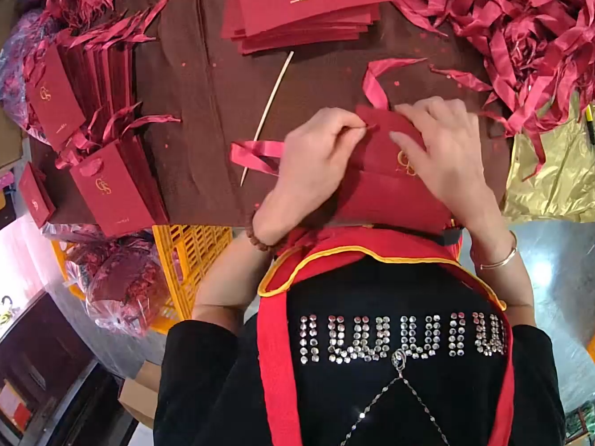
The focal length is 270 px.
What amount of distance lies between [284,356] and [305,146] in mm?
177

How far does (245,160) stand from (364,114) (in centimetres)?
14.4

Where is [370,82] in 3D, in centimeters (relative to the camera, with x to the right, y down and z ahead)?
(7.6, -15.7, 26.8)

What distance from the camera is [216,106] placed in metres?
0.320

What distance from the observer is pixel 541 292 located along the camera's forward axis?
0.950 metres

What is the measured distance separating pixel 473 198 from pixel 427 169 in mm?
53

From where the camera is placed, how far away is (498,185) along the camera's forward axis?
0.947ft

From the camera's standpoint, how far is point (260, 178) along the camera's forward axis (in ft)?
1.137

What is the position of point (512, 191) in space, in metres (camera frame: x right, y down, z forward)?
(0.302, -0.047, 0.299)

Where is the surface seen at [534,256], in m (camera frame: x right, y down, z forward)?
(1.027, 0.151, 0.858)

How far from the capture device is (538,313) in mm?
992

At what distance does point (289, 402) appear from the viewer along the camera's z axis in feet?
0.467

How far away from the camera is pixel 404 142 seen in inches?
10.12

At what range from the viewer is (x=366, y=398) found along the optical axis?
15.1cm

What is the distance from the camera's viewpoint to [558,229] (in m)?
0.772
